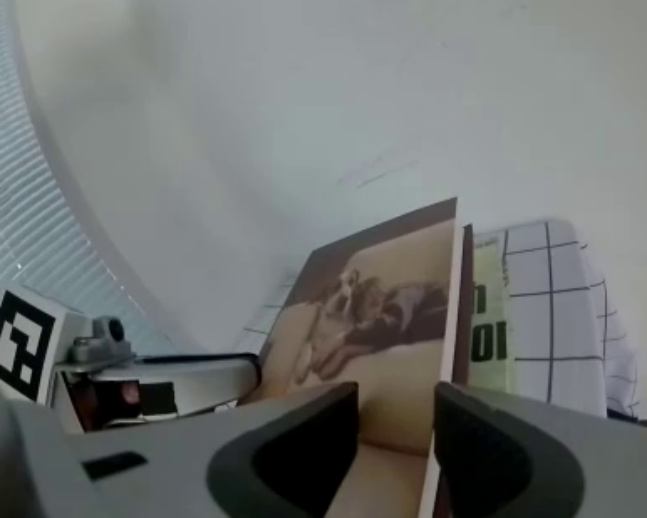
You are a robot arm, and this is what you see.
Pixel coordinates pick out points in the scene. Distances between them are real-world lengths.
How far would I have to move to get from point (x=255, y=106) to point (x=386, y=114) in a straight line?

Straight line: 23.8 cm.

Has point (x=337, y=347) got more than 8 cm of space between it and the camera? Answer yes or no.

yes

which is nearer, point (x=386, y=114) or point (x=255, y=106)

Point (x=386, y=114) is nearer.

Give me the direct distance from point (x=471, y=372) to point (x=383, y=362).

About 6.2 cm apart.

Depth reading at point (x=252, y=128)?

43.6 cm from the camera.

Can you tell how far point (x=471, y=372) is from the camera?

I'd estimate 12.7 cm.

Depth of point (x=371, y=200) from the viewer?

Estimated at 37.7 cm.

